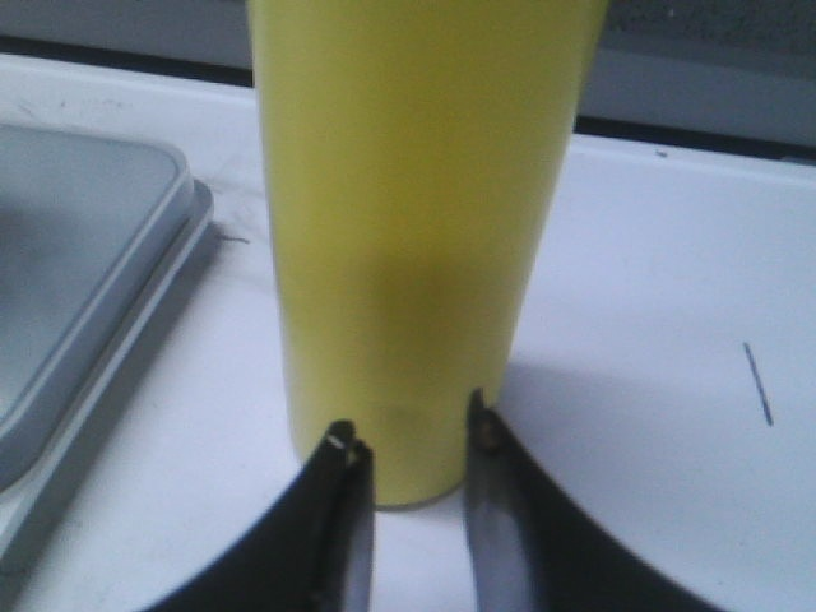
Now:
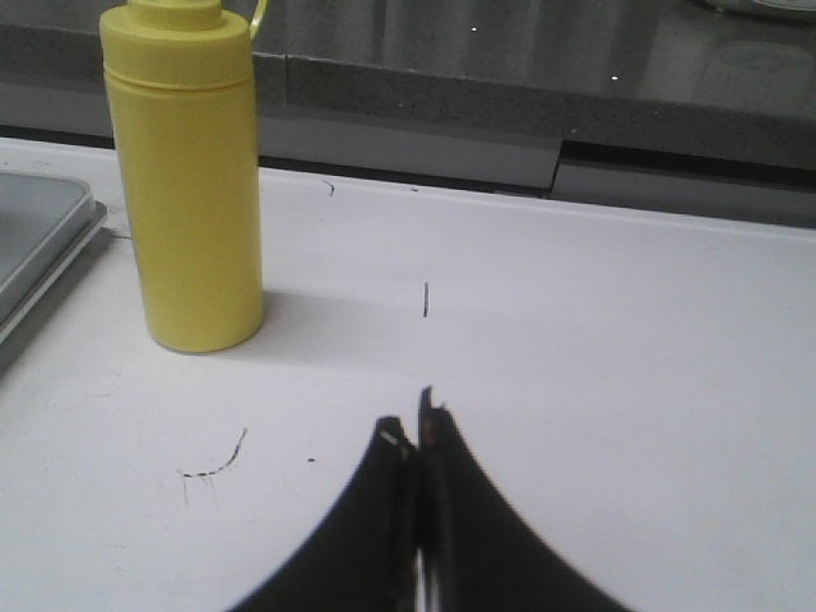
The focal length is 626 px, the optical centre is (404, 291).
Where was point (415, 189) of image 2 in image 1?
[661, 153]
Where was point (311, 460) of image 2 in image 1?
out of view
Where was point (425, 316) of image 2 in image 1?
[770, 422]
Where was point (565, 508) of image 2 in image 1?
out of view
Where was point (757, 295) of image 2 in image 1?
out of view
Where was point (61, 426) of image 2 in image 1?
out of view
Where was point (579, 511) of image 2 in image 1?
out of view
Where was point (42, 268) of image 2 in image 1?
[109, 324]
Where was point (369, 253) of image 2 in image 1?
[626, 274]
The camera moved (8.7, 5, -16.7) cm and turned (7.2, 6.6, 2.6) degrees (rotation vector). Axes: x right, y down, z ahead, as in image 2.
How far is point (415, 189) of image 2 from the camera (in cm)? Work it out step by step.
Match in image 1: (661, 153)
Lens distortion: small
Without the rotation = (661, 153) rotated by (-7.2, -6.6, -2.6) degrees = (572, 228)
Disparity in x = 572 - 415 = 157 px
Pixels from centre = 572 - 404 = 168 px
Depth = (focal length · move right - pixels from centre · move ahead) / disparity = (626 · 8.7 - 168 · (-16.7)) / 157 = (5446.2 - (-2805.6)) / 157 = 8251.8 / 157 = 52.6 cm
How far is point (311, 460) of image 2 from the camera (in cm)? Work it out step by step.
Match in image 1: out of view, so can't triangulate
Estimated depth ≈ 28.8 cm
